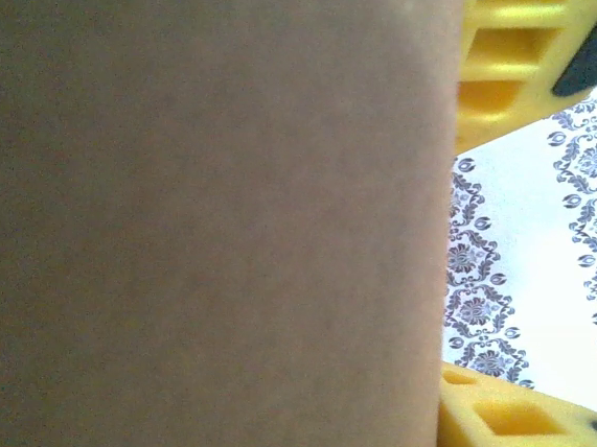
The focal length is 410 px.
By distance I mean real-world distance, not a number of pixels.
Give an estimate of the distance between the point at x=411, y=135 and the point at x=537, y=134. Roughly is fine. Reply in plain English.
Measured in 3D, the distance from the point at x=411, y=135 to the point at x=537, y=134 is 40 cm.
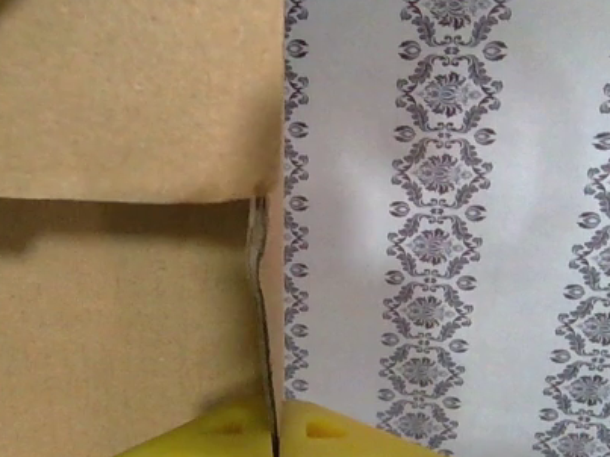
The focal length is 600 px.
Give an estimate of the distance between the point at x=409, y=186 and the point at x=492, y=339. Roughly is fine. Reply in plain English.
Measured in 3D, the distance from the point at x=409, y=186 to the point at x=492, y=339 is 15 cm.
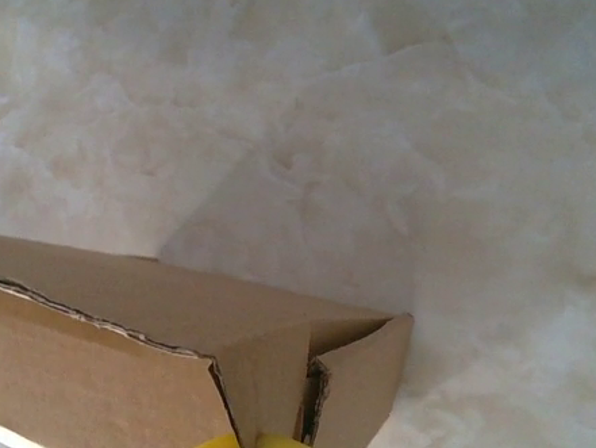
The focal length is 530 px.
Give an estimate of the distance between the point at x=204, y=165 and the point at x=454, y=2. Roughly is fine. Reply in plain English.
Measured in 3D, the distance from the point at x=204, y=165 to the point at x=454, y=2 is 15 cm.
